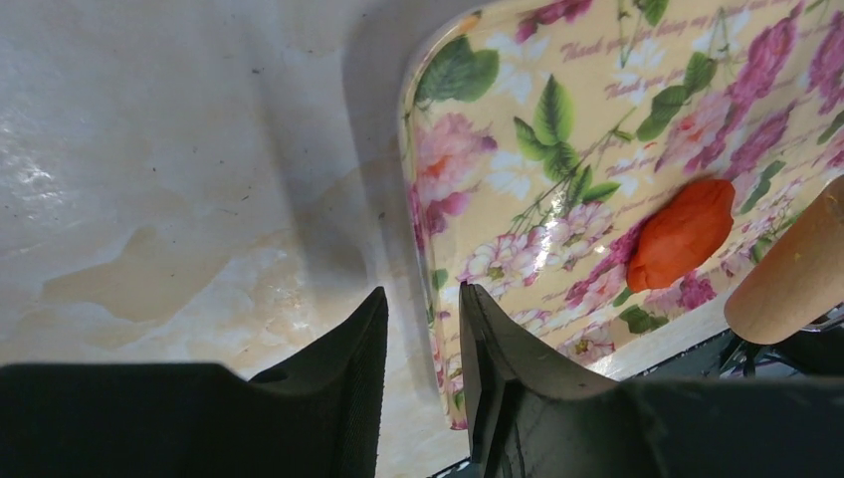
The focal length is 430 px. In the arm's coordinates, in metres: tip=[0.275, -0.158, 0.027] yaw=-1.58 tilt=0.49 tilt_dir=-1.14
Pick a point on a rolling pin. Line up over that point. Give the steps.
Rolling pin: at (789, 291)
Spot straight below the gripper: (414, 272)
Error right in the picture ~ 0.143 m
Error up in the picture ~ -0.018 m
Picture right, in the arm's axes = (cos(yaw), sin(yaw)) = (cos(-1.58), sin(-1.58)) = (-0.009, -1.000)
Picture up, in the arm's axes = (-sin(yaw), cos(yaw)) = (1.000, -0.009)
Move = error right * picture right + error up * picture up = 0.143 * (-0.009, -1.000) + (-0.018) * (1.000, -0.009) = (-0.019, -0.143) m
Target = tip + move = (0.275, -0.158) + (-0.019, -0.143) = (0.256, -0.301) m
Length of the move = sqrt((-0.019)**2 + (-0.143)**2) = 0.144 m
Lined up already (within 0.02 m)? 0.144 >= 0.02, so no
